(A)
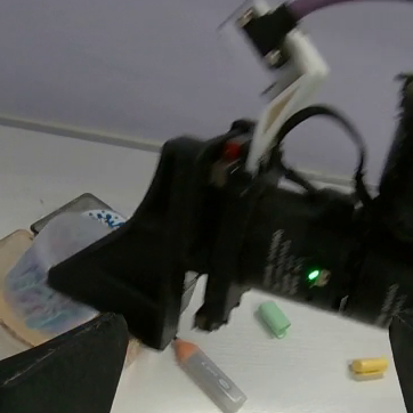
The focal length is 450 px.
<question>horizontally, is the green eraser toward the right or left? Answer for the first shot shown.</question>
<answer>Right.</answer>
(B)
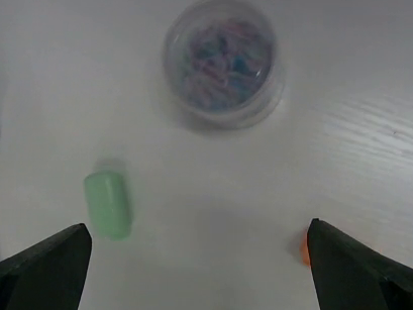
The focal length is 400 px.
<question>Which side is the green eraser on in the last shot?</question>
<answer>Left.</answer>
